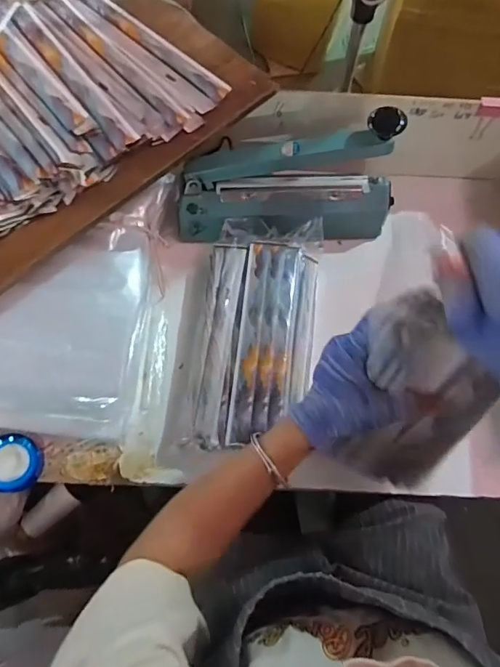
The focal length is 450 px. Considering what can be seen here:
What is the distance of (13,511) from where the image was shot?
2.377 ft

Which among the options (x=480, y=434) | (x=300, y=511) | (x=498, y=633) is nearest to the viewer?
(x=480, y=434)

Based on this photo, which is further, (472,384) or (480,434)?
(480,434)

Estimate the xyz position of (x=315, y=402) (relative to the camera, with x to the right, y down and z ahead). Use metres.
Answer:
(0.057, 0.060, 0.390)

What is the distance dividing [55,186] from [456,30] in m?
1.294

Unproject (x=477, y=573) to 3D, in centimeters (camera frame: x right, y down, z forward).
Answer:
(59.3, 62.7, 118.3)

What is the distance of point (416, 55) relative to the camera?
1.347m

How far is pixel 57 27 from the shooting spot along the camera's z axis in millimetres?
591

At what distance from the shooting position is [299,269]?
62.4cm

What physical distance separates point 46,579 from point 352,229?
701 mm

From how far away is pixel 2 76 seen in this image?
542 millimetres

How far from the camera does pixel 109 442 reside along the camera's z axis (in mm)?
587

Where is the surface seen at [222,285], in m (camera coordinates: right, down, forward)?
(-0.038, -0.066, 0.615)

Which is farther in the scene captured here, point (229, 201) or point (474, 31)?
point (474, 31)

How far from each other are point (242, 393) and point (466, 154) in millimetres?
509

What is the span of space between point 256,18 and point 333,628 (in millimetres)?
1689

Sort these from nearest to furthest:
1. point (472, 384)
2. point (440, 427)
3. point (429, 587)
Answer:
point (472, 384) → point (440, 427) → point (429, 587)

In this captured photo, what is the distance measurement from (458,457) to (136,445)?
425 millimetres

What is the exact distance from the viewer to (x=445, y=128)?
2.179 feet

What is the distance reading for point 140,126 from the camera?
54.0cm

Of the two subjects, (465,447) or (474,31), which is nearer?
(465,447)

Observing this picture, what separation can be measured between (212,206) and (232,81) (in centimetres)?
16.1

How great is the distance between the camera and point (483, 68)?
1.297 meters
